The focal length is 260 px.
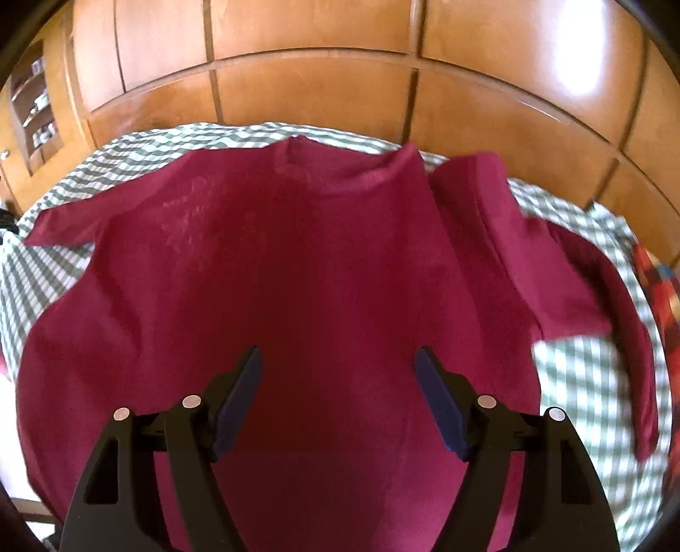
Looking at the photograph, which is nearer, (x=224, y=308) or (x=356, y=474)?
(x=356, y=474)

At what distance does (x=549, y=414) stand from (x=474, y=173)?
19.7 centimetres

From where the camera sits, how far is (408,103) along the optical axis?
339mm

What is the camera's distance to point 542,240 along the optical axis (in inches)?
8.01

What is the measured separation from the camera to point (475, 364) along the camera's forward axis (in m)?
0.133

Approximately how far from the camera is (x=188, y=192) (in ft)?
0.761

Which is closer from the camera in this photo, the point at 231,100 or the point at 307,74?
the point at 307,74

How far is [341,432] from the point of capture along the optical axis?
4.73 inches

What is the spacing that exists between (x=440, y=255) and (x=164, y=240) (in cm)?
23.1

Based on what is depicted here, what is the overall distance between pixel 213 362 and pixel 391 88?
0.433 meters

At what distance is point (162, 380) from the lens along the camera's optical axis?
0.133 meters

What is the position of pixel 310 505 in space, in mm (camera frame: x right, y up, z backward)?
(-15, -111, -97)

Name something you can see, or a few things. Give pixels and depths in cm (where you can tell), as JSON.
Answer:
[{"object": "dark red T-shirt", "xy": [276, 271], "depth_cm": 18.0}, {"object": "green-and-white checked tablecloth", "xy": [585, 382]}]

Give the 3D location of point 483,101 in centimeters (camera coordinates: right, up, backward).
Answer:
(21.9, 28.1, -28.4)

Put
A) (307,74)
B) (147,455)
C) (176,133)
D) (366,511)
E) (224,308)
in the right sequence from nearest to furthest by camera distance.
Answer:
(147,455) < (366,511) < (224,308) < (307,74) < (176,133)

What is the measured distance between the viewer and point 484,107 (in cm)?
29.1

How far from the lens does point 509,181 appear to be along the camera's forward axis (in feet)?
0.998

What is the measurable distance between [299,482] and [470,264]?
0.176 m
